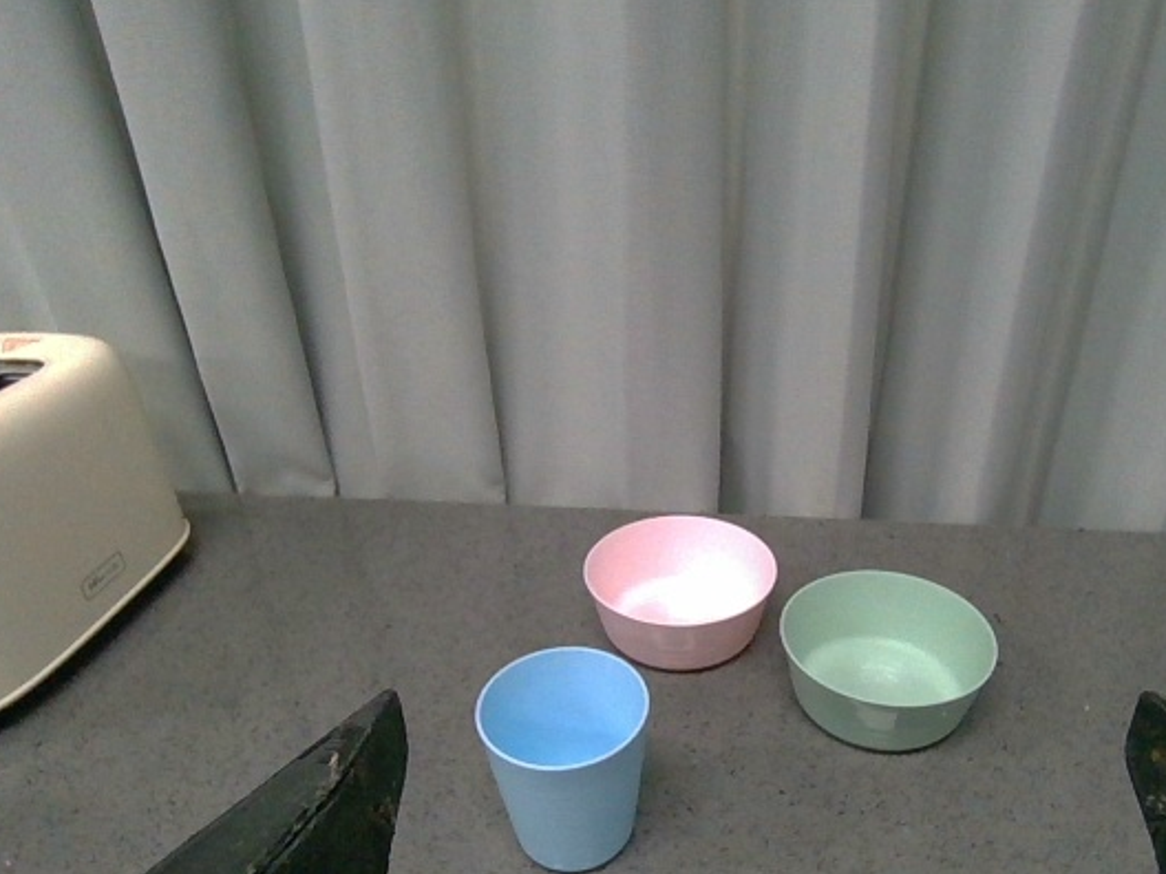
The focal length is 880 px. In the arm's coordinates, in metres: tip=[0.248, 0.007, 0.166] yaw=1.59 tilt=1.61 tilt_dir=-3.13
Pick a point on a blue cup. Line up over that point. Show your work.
Blue cup: pixel (559, 716)
Going straight down, the gripper lands: below the picture
Offset right in the picture ≈ -0.074 m
Offset up in the picture ≈ 0.266 m
Picture right, in the arm's axes = (cos(yaw), sin(yaw)) = (cos(1.59), sin(1.59)) = (-0.019, 1.000)
Picture up, in the arm's axes = (-sin(yaw), cos(yaw)) = (-1.000, -0.019)
Move = offset right · picture right + offset up · picture up = -0.074 · (-0.019, 1.000) + 0.266 · (-1.000, -0.019) = (-0.265, -0.079) m
Target = tip + move = (0.248, 0.007) + (-0.265, -0.079) = (-0.017, -0.072) m
Length of the move = √((-0.265)² + (-0.079)²) = 0.277 m
Already lined up (within 0.02 m)? 0.277 ≥ 0.02, so no
